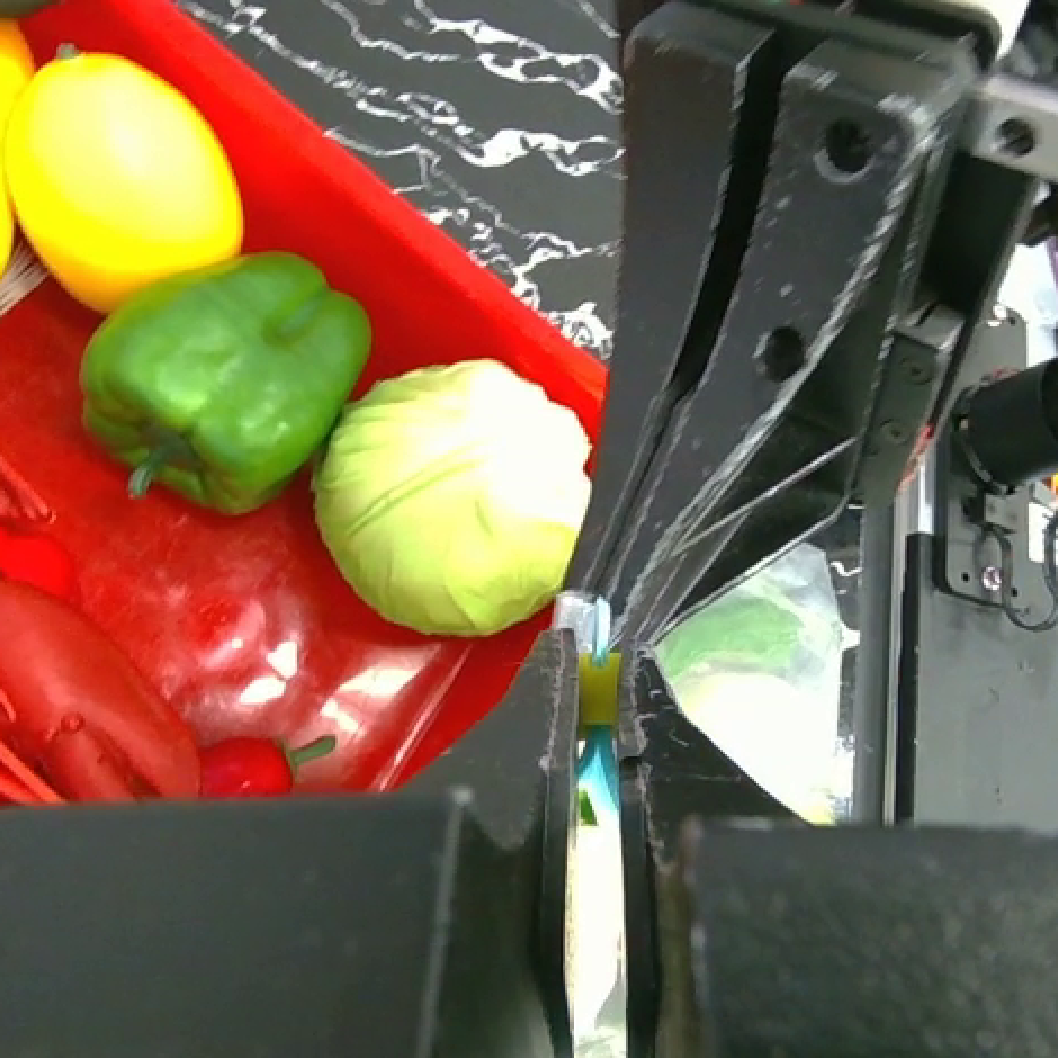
Estimate depth: the green pepper near 221,372. I need it in meters.
0.270 meters

Measure the width of the green pepper near 221,372 from the image. I need it in meters.
0.092 meters

How much distance separates the camera from the red basket, in meters?
0.323 meters

I want to know how far the green pepper near 221,372 is from the red basket near 232,608. I need it in meters.
0.095 meters

